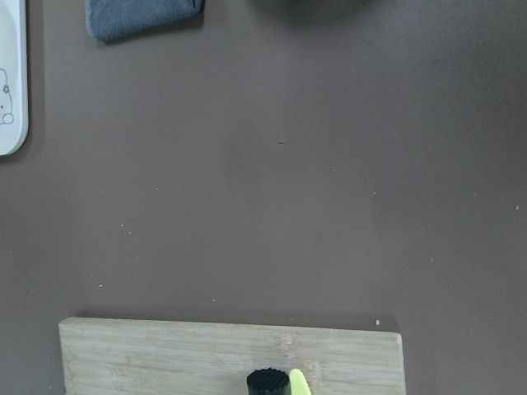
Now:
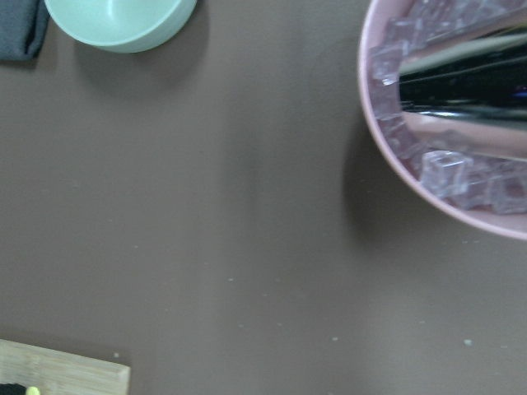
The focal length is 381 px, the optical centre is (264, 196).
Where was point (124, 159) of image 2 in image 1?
[335, 95]
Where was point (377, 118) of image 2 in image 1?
out of view
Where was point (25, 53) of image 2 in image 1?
[194, 5]
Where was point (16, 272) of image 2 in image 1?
[235, 250]
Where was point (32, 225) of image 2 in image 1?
[241, 196]
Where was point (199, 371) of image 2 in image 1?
[496, 326]
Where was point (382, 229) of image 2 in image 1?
out of view
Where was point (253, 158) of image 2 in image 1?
[516, 46]
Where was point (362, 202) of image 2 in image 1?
out of view
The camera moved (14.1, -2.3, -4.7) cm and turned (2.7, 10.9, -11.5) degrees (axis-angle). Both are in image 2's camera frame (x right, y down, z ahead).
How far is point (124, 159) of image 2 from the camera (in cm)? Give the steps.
In image 1: (335, 95)
Lens distortion: small
With the camera's turn undone = (335, 95) rotated by (-2.7, -10.9, 11.5) degrees = (278, 124)
Disparity in x = 278 - 124 = 154 px
Pixels from centre = 278 - 264 = 14 px
Depth = (focal length · move right - pixels from centre · move ahead) / disparity = (381 · 14.1 - 14 · (-4.7)) / 154 = (5372.1 - (-65.8)) / 154 = 5437.9 / 154 = 35.3 cm
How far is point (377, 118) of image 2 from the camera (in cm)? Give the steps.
In image 1: out of view, so can't triangulate
Depth by eye ≈ 25.1 cm
